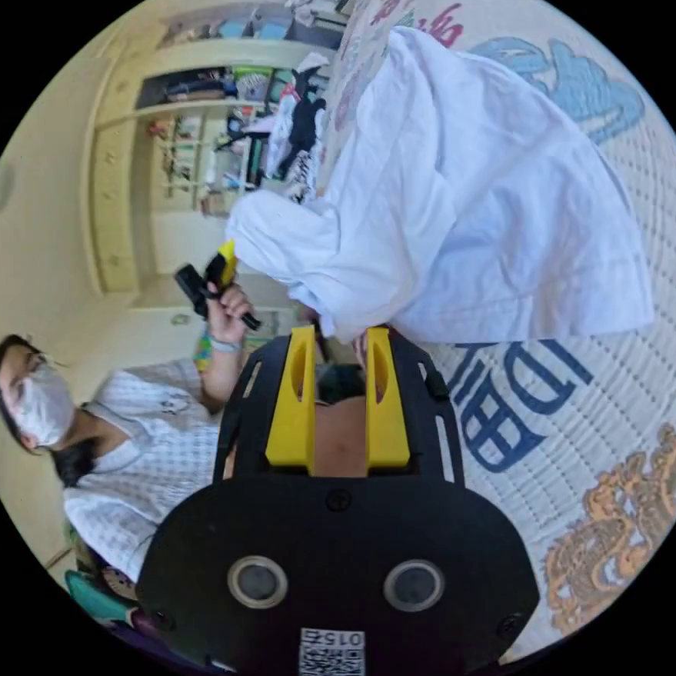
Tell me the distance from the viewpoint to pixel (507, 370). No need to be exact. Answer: 8 cm.
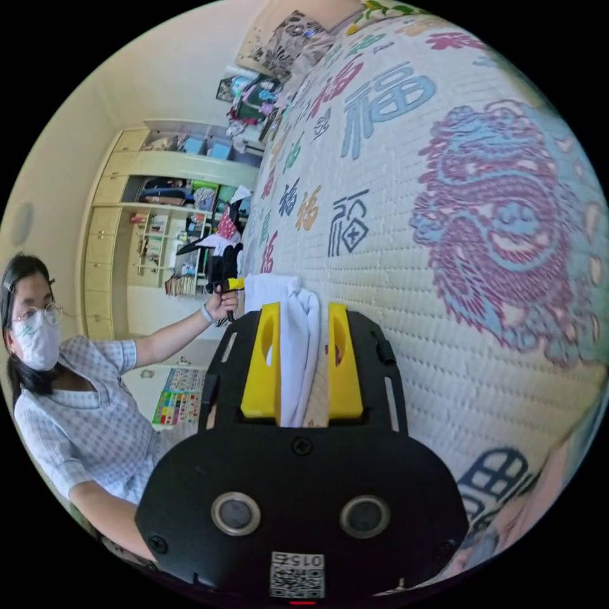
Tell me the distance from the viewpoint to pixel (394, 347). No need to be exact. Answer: 10 cm.
